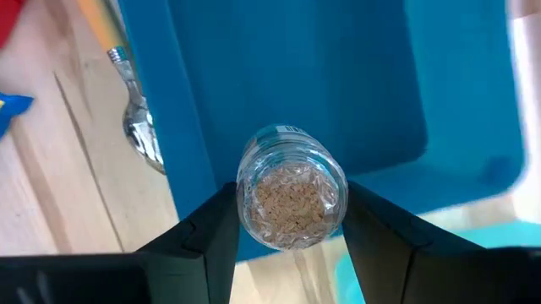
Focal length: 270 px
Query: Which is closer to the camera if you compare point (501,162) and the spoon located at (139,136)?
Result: Point (501,162).
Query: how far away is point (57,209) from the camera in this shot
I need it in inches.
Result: 7.9in.
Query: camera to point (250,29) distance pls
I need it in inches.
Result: 7.6in.
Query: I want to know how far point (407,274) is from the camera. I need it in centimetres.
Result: 6.2cm.
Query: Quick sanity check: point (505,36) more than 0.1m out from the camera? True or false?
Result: True.
